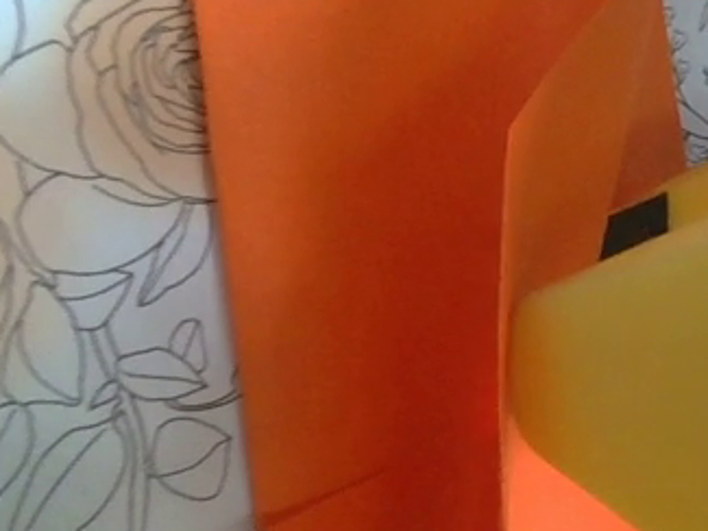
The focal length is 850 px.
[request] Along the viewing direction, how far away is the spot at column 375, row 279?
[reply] 4.3 inches
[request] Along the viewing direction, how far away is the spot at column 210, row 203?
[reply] 4.0 inches
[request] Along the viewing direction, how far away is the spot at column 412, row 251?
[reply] 4.5 inches
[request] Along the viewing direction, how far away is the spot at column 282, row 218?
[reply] 4.2 inches
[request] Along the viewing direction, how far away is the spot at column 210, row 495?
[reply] 3.8 inches
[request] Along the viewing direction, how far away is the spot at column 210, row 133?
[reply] 4.1 inches
